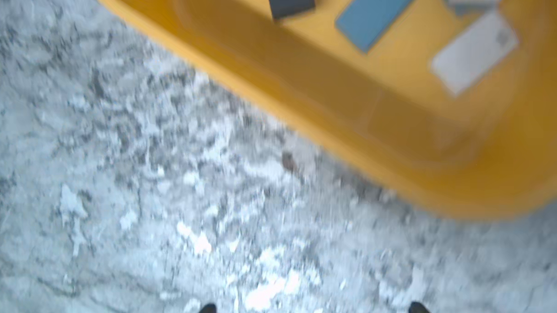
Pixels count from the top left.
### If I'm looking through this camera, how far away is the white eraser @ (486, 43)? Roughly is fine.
17 centimetres from the camera.

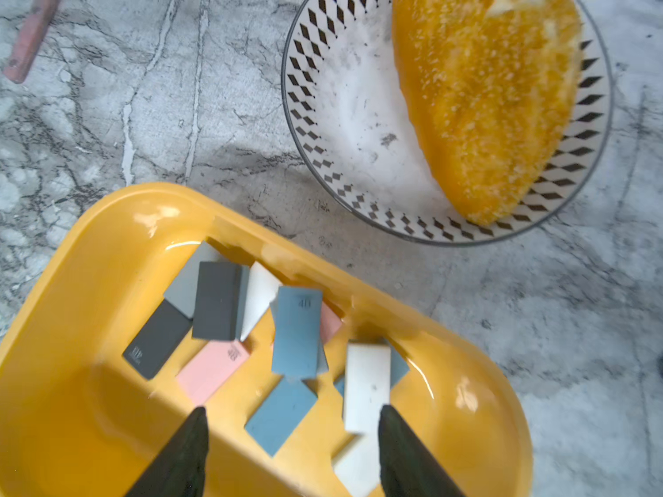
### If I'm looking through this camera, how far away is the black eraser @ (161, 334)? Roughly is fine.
20 centimetres from the camera.

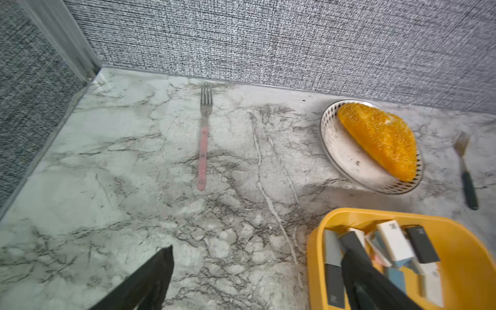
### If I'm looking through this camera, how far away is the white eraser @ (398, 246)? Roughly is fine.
23 centimetres from the camera.

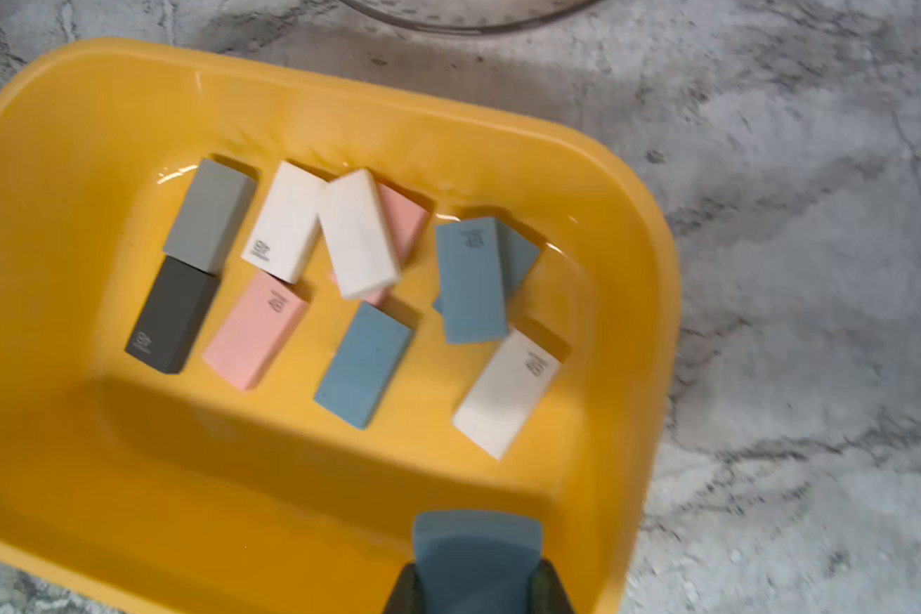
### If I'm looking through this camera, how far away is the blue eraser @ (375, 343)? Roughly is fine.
20 centimetres from the camera.

